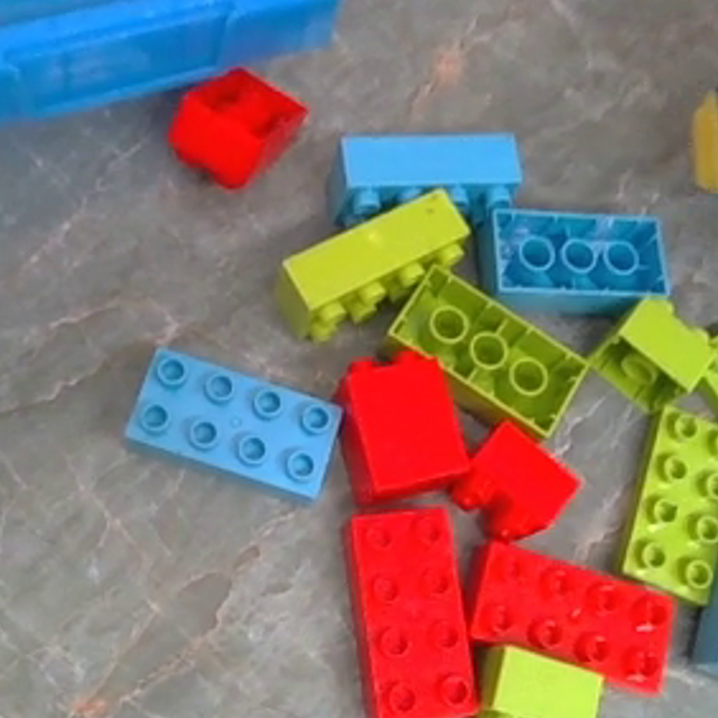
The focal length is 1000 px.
Input: To place a cup beside the red lego at 398,553 on the side away from the blue brick at 240,426, should it go right or left of the red lego at 398,553 in the image?
Output: right
Input: Scanning the image like a line of Arabic text, which would you come to first, the light-blue brick at 383,171 or the blue brick at 240,426?
Output: the light-blue brick
Input: Counting pixel rows from the top of the image, which of the blue brick at 240,426 or the red lego at 398,553 has the lower row index?
Output: the blue brick
Input: A horizontal line sweeps up the photo from the bottom edge. Which of the red lego at 398,553 or the blue brick at 240,426 does it touch first?
Output: the red lego
